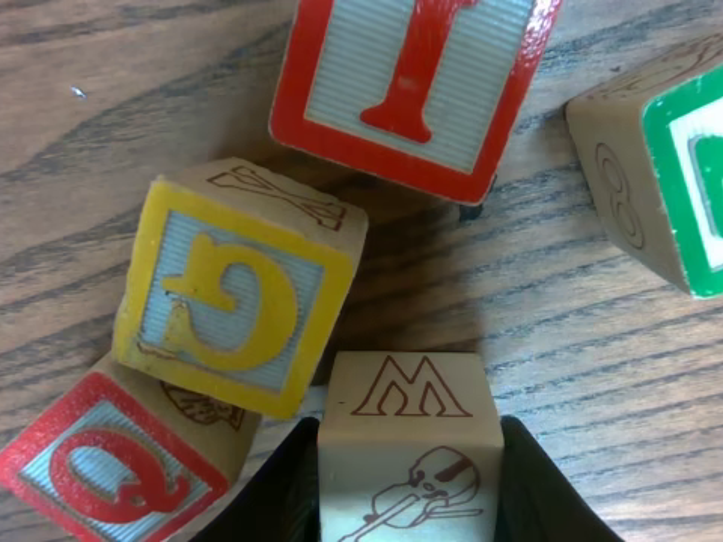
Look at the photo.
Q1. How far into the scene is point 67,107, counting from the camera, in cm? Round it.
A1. 9 centimeters.

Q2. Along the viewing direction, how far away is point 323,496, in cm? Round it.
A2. 8 centimeters.

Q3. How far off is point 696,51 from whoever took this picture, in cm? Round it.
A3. 7 centimeters.

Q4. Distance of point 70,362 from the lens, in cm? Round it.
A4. 11 centimeters.

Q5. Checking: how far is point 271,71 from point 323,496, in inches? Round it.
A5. 3 inches.

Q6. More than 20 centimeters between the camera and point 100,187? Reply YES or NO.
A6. NO.

